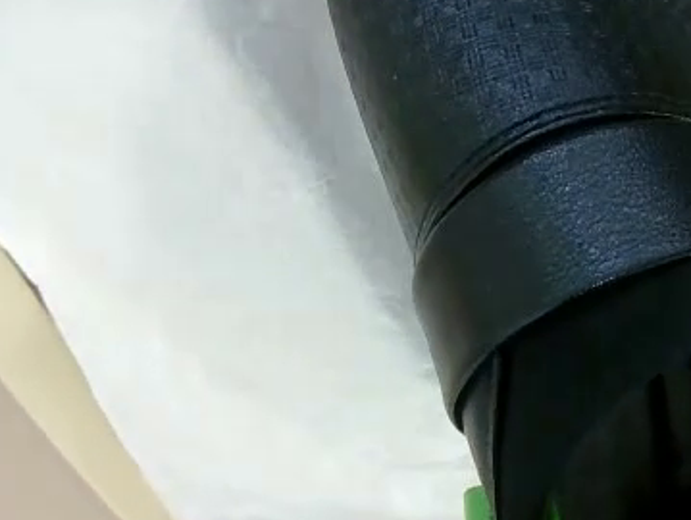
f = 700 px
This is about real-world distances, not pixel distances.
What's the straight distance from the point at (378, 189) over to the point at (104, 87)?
10.5cm

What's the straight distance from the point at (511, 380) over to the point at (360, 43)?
6.5cm

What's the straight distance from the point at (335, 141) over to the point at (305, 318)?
6.5cm

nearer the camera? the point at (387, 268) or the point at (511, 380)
the point at (511, 380)

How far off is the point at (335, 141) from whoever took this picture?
20.7cm

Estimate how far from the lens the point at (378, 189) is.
21.3cm

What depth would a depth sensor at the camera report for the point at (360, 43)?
12.1cm

